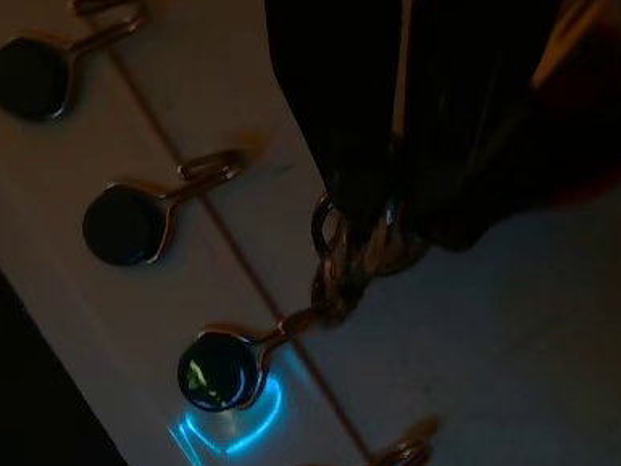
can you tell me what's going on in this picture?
in a dim scene, dark gripper jaws are over some metal rings or links by a row of copper-looking hooks with round dark caps on a pale board.

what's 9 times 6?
54

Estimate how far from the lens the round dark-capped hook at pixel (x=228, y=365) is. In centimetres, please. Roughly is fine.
16 cm

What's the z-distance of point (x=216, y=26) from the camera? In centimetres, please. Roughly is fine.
16 cm

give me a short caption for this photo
a dark gripper at a row of round-capped hooks in low light.

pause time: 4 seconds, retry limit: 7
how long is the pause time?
the pause time is 4 seconds.

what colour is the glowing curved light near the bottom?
bright blue

